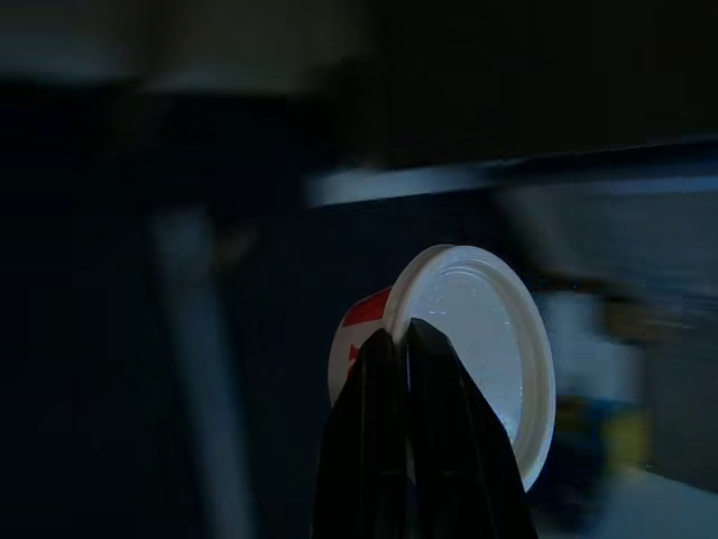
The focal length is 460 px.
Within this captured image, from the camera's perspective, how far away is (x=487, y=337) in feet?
0.494

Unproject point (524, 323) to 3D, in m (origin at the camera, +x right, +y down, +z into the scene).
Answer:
(0.057, 0.020, 0.156)

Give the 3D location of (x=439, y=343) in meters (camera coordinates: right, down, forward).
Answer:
(0.017, 0.016, 0.094)

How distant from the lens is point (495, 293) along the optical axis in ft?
0.522

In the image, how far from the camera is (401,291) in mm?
113

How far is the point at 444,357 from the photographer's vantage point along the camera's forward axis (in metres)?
0.088

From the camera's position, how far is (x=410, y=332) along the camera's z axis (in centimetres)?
10.1

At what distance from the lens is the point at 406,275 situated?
11.9 cm

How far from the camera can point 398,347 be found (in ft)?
0.321

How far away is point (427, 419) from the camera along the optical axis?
0.244 feet

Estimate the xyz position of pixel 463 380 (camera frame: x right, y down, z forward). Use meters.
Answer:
(0.019, 0.021, 0.083)

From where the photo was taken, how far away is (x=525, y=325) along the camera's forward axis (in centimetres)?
15.6
